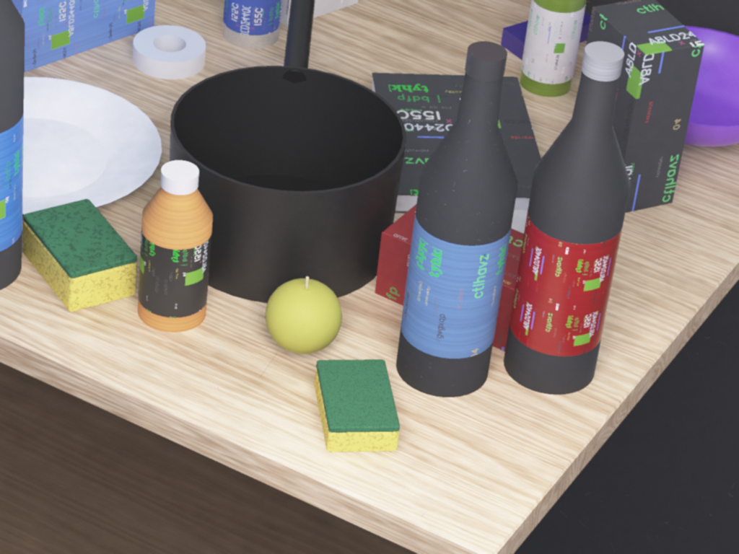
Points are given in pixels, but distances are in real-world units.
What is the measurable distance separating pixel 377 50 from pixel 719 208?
1.288ft

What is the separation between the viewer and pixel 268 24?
7.694ft

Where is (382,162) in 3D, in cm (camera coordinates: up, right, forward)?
(10.0, 1.1, 210.4)

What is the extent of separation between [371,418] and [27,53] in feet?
1.994

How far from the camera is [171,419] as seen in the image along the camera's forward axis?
1.895 m

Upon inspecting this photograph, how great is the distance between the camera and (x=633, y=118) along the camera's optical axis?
2118 mm

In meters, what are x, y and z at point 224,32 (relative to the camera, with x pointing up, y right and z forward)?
(0.241, -0.142, 2.363)

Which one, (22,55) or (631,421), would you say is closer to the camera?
(22,55)

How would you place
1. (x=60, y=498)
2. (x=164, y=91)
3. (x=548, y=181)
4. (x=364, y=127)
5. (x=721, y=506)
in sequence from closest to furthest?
1. (x=548, y=181)
2. (x=364, y=127)
3. (x=164, y=91)
4. (x=721, y=506)
5. (x=60, y=498)

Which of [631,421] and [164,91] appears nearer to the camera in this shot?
[164,91]

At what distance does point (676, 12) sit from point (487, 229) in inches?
28.15

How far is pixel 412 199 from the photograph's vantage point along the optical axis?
2.143 metres

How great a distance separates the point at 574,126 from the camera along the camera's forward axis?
1842 millimetres

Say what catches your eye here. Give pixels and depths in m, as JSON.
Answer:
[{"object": "sponge", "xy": [79, 254], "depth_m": 1.980}, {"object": "bottle", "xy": [571, 240], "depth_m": 1.867}]

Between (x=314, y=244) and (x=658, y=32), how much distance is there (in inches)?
14.75

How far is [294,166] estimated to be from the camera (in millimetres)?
2166

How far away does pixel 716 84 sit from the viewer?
2.363 m

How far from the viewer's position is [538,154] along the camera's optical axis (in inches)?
87.10
